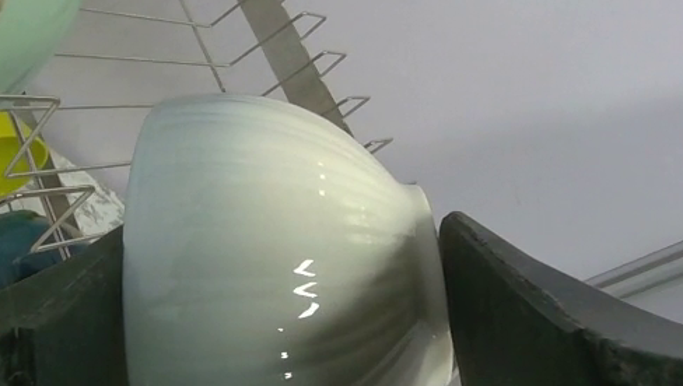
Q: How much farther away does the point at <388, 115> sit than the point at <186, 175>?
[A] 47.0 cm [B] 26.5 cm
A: A
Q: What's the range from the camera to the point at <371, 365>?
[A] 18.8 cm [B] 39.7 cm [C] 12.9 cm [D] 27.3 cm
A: C
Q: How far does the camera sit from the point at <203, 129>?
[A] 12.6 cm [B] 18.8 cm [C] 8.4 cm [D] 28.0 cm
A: A
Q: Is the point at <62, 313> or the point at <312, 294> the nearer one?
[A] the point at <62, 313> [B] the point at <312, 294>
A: A
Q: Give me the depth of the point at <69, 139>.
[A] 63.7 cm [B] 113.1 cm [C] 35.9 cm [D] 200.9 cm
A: A
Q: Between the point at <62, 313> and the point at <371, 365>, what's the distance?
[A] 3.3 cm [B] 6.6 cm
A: B
